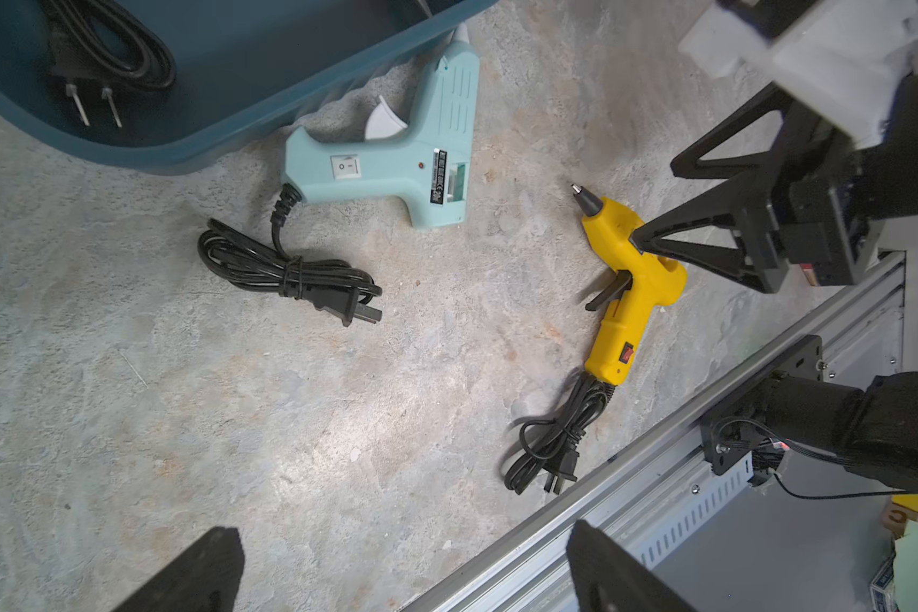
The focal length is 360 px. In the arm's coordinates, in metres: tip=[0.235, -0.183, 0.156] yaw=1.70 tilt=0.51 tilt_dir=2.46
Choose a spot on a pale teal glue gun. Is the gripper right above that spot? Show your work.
Pale teal glue gun: at (409, 161)
Where the gripper would land: (321, 393)
Gap right in the picture: about 0.050 m
Gap up in the picture: about 0.130 m
Picture right, in the arm's axes = (cos(yaw), sin(yaw)) = (cos(1.70), sin(1.70)) = (-0.129, 0.992)
Picture up, in the arm's axes = (-sin(yaw), cos(yaw)) = (-0.992, -0.129)
Move = gap right * picture right + gap up * picture up = 0.050 * (-0.129, 0.992) + 0.130 * (-0.992, -0.129) = (-0.135, 0.033) m
Target = tip + move = (0.235, -0.183) + (-0.135, 0.033) = (0.100, -0.150) m
Distance to move = sqrt((-0.135)^2 + 0.033^2) = 0.139 m
Lined up (within 0.02 m)? 0.139 >= 0.02, so no
